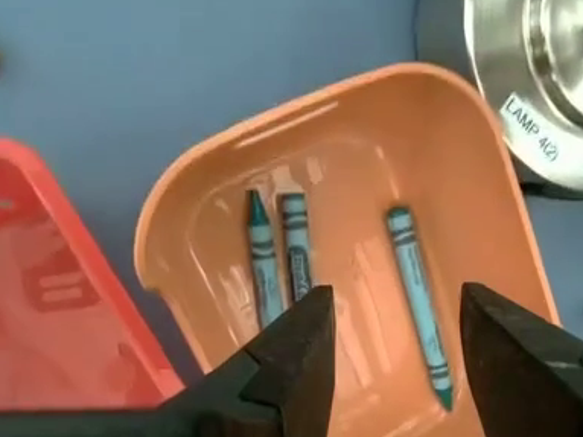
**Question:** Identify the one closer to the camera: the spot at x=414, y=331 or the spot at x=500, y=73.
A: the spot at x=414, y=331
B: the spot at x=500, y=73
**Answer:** B: the spot at x=500, y=73

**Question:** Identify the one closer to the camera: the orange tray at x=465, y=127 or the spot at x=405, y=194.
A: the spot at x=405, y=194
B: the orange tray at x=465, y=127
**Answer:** B: the orange tray at x=465, y=127

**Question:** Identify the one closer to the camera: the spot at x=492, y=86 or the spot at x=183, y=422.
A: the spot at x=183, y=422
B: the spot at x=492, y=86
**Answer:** A: the spot at x=183, y=422

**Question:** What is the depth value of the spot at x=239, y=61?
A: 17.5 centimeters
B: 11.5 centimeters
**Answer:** A: 17.5 centimeters

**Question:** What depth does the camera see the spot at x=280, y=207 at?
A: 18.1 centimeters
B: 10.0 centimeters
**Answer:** A: 18.1 centimeters

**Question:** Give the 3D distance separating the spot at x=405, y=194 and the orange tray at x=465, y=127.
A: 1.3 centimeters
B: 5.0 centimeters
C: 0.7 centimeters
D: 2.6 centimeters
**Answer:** B: 5.0 centimeters

